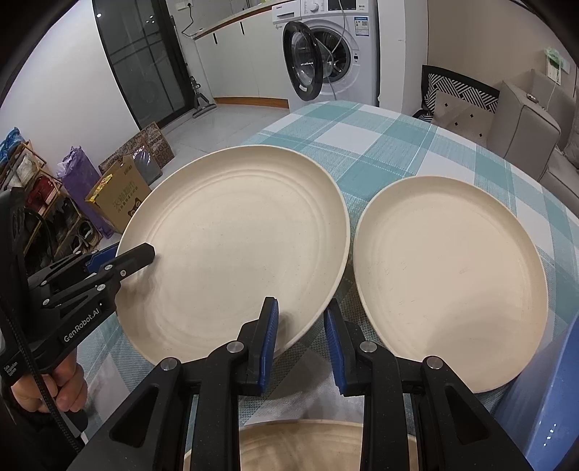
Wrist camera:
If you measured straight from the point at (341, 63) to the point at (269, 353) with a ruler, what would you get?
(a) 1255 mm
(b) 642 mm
(a) 1255 mm
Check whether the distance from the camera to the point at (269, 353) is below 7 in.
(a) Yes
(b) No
(a) Yes
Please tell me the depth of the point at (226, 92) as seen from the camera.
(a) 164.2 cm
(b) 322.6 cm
(a) 164.2 cm
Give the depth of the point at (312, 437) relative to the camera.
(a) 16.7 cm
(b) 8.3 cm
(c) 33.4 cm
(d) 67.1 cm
(b) 8.3 cm
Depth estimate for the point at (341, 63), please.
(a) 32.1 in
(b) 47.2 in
(a) 32.1 in
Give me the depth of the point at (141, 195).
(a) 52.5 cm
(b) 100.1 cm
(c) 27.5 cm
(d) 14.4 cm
(b) 100.1 cm
